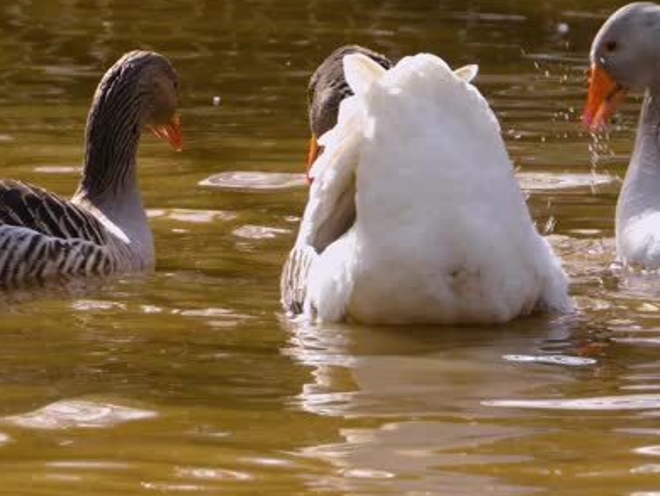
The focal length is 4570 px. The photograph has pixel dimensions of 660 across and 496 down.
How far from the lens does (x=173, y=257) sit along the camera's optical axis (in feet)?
67.5

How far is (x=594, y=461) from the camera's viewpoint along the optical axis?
12.6 metres

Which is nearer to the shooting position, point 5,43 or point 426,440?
point 426,440

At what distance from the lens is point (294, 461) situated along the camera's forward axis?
12534 millimetres

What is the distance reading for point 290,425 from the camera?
13.5 meters

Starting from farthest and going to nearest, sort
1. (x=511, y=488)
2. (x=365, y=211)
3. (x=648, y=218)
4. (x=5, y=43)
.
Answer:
1. (x=5, y=43)
2. (x=648, y=218)
3. (x=365, y=211)
4. (x=511, y=488)

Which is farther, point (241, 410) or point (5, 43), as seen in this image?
point (5, 43)

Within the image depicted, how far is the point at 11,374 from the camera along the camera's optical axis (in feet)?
49.4

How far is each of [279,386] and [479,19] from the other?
1951cm

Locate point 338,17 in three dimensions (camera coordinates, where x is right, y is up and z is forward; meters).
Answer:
(0.06, 1.72, 34.12)

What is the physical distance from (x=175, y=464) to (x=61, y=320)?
16.1 feet

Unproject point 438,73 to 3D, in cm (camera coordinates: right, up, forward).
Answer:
(37, 59, 1555)

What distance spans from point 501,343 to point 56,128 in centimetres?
996

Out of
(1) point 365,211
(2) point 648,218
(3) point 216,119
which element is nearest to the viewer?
(1) point 365,211

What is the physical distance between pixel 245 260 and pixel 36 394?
566 cm

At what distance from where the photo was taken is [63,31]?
1294 inches

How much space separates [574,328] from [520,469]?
14.8 ft

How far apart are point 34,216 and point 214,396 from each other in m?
4.90

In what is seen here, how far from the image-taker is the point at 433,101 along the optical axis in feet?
50.9

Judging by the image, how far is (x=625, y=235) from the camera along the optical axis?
19.9 m

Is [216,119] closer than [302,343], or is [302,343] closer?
[302,343]

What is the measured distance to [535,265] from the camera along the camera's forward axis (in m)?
16.3

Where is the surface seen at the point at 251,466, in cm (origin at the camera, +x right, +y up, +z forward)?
(-21, -59, 1246)
